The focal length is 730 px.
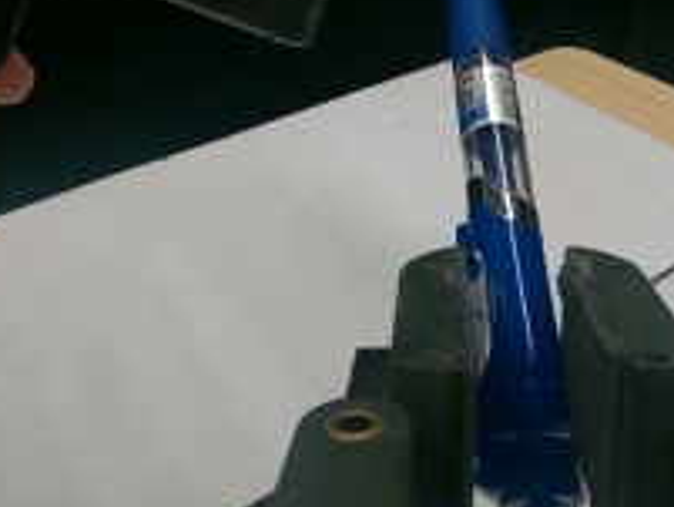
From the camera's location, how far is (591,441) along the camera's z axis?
77 millimetres

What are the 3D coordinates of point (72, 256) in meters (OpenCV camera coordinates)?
(-0.133, 0.002, 0.398)

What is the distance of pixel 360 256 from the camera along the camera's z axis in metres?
0.366

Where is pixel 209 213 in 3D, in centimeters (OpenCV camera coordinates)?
(-6.7, -2.2, 41.5)

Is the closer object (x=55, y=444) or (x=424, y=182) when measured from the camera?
(x=55, y=444)

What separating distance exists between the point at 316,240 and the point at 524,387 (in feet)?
0.979

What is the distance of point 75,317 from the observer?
0.360 metres

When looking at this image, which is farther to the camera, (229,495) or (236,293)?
(236,293)

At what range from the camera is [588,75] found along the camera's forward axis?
534 mm

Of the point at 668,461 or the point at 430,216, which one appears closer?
the point at 668,461

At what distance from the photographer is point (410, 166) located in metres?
0.428

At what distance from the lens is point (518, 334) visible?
0.088 metres

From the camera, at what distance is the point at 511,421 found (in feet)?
0.280

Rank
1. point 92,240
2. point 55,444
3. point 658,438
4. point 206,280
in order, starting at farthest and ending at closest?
1. point 92,240
2. point 206,280
3. point 55,444
4. point 658,438

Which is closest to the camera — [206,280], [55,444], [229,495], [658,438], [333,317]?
[658,438]

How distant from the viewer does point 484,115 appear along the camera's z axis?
4.40 inches

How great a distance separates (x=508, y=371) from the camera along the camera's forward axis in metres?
0.087

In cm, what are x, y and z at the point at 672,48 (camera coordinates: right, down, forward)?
(67.5, -41.4, 138.9)

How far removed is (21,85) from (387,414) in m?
0.146

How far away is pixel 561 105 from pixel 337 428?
43.8 centimetres

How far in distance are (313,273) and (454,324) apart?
28.6 cm

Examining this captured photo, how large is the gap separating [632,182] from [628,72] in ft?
0.620

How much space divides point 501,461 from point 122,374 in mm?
265
